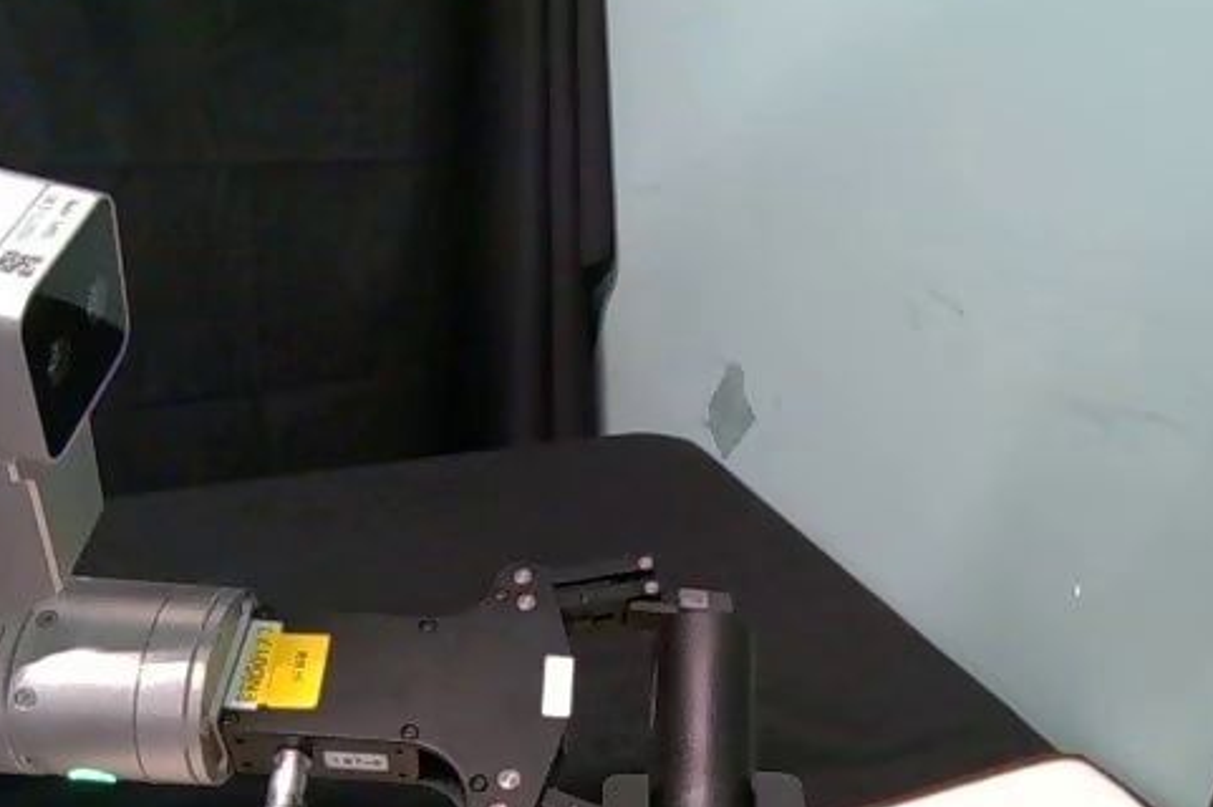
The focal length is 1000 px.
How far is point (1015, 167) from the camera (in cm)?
47.6
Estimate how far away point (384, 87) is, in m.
0.84
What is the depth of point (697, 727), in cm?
16.6
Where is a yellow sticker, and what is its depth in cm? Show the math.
Pixel: (288, 661)
Edge pixels: (247, 663), (322, 675)
Apparent size = √((322 - 247)² + (675 - 663)²) = 76 px
Physical size ≈ 2.2 cm
Distance from the camera = focal length · physical size / apparent size = 1000 · 2.2 / 76 = 28.9 cm
